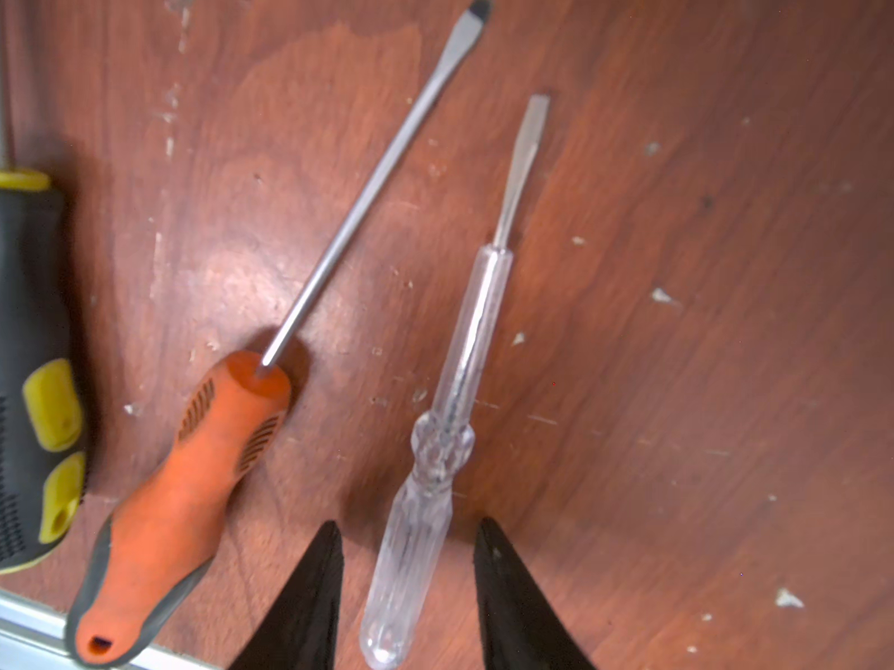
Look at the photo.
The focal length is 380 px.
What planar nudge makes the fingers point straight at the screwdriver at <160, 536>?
5 cm left; 1 cm up
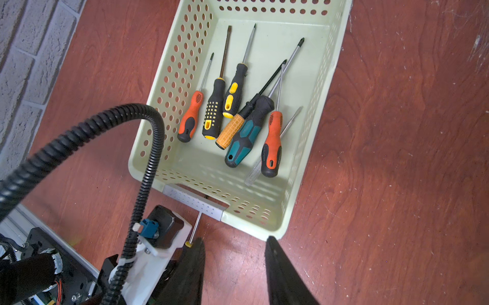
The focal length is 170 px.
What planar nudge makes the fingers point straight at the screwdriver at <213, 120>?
3 cm left; 0 cm up
